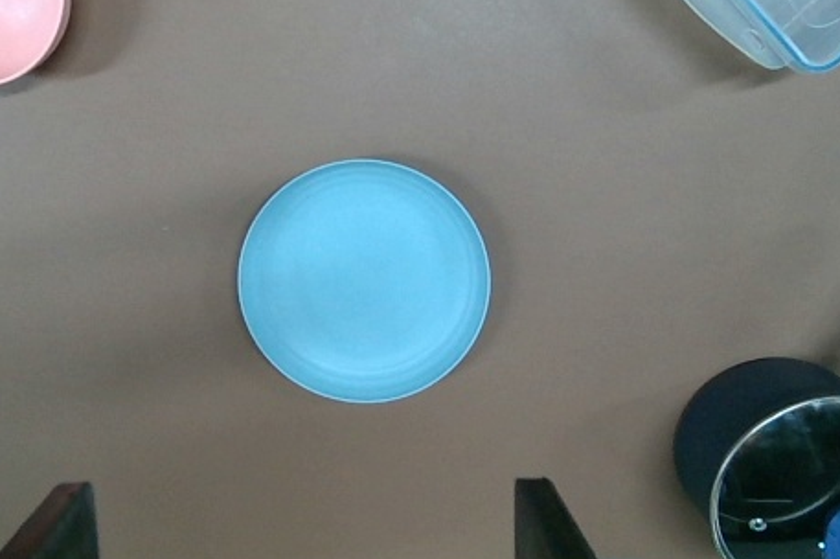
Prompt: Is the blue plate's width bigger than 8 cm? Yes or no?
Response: Yes

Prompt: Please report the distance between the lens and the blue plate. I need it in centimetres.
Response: 57.9 cm

